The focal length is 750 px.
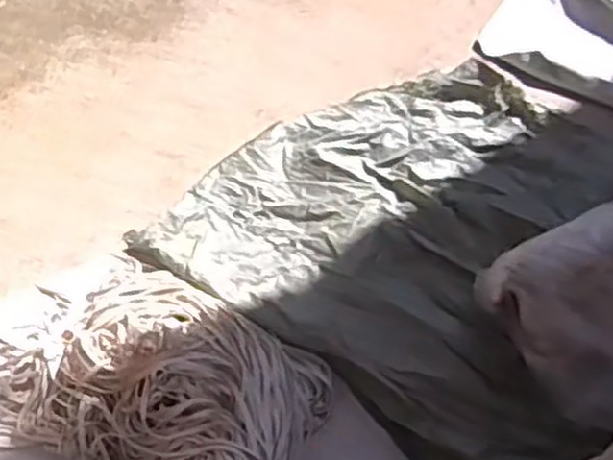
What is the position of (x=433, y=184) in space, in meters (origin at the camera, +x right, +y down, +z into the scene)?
(0.215, -0.075, 1.374)

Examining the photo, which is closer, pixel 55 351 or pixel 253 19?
pixel 55 351

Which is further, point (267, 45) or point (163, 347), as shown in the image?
point (267, 45)

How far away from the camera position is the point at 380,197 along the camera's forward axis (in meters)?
1.34

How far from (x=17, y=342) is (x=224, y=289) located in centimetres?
32.5

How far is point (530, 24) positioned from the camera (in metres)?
1.76

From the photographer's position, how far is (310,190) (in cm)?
134.6

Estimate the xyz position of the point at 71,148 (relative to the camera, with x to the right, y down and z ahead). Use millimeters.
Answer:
(-447, -157, 1408)

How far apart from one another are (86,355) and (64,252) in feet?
0.96

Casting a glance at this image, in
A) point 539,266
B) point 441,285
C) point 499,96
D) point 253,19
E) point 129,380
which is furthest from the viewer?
point 253,19

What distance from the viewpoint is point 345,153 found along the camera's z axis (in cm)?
142.3

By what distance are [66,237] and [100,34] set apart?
646mm

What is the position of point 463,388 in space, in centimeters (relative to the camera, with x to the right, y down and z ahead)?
(21.3, 22.0, 107.3)

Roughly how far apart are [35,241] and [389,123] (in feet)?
2.26

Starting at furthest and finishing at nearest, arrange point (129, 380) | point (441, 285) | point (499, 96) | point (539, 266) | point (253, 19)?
point (253, 19) > point (499, 96) > point (441, 285) > point (539, 266) > point (129, 380)

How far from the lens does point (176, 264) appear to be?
118.2 centimetres

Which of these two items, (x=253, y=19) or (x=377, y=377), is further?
(x=253, y=19)

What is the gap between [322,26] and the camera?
67.93 inches

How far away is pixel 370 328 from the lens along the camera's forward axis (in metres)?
1.12

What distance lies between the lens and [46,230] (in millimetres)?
1252

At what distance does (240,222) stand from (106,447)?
484 millimetres

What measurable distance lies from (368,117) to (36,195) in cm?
63.6

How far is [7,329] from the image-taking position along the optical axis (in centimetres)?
110.2
